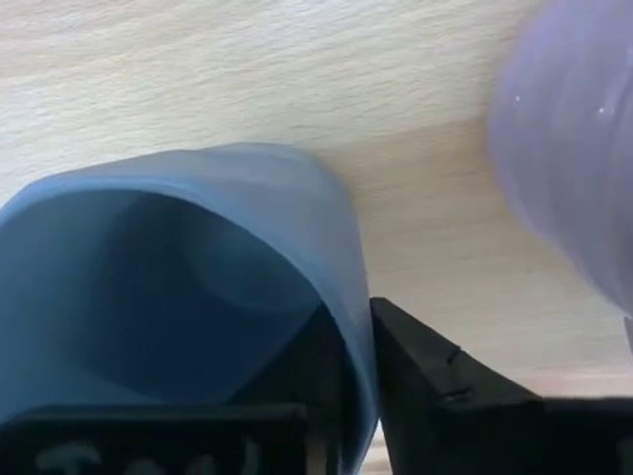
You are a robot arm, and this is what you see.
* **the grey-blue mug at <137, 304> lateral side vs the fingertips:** left
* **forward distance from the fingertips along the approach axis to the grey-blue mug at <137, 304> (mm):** 29
